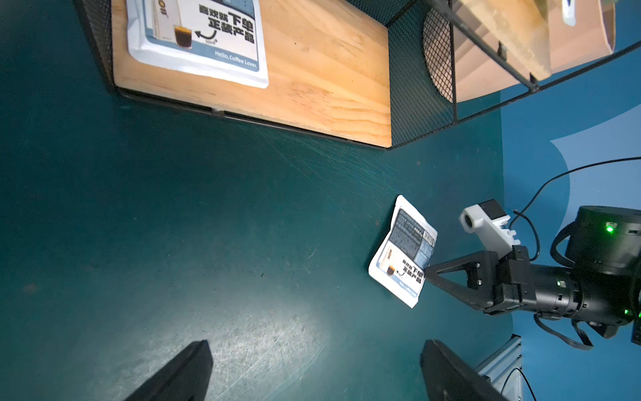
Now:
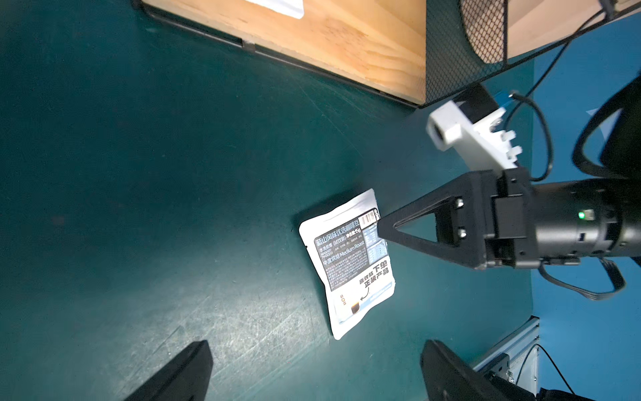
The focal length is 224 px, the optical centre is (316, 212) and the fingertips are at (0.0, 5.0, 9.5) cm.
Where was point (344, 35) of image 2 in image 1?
[309, 95]
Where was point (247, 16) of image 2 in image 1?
[215, 90]
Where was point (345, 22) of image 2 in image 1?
[310, 84]
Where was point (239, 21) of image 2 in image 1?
[208, 95]
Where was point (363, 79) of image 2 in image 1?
[329, 131]
